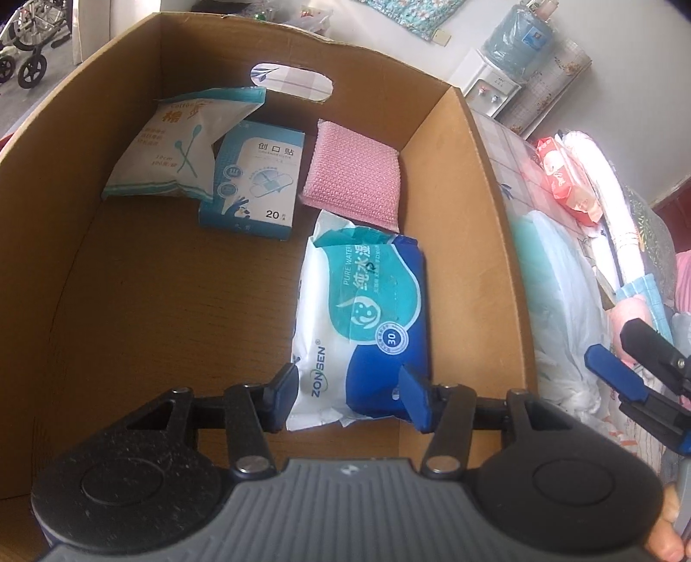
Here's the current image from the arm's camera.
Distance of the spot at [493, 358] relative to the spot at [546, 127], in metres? 2.13 m
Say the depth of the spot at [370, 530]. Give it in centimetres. 4 cm
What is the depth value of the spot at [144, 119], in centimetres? 22 cm
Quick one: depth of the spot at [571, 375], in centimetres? 18 cm
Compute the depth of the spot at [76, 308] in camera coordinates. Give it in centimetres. 17 cm
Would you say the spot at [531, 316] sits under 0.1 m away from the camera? no
